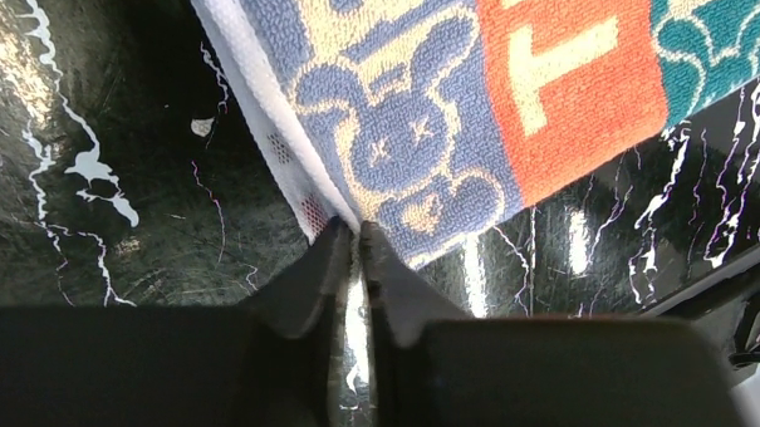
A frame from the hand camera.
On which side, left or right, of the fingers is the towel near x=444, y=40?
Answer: right
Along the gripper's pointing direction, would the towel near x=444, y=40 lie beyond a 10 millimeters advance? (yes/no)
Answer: yes
